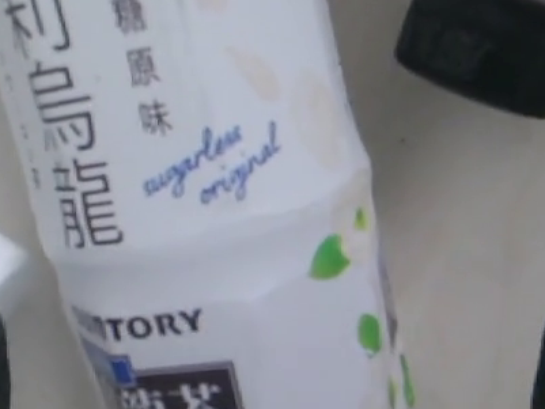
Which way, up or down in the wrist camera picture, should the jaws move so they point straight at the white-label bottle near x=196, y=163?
up
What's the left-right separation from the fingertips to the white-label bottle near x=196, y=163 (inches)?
left: 0.5
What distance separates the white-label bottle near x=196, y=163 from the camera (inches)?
3.8
